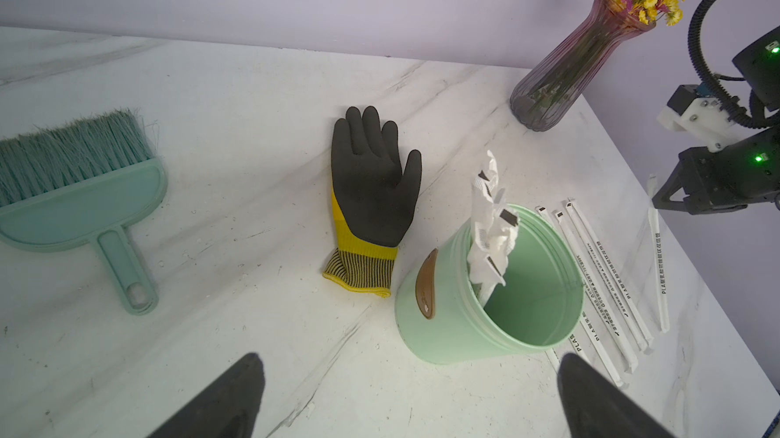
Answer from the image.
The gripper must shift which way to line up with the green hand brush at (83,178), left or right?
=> left
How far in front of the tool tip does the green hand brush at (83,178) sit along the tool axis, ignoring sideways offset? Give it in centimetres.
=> 18.9
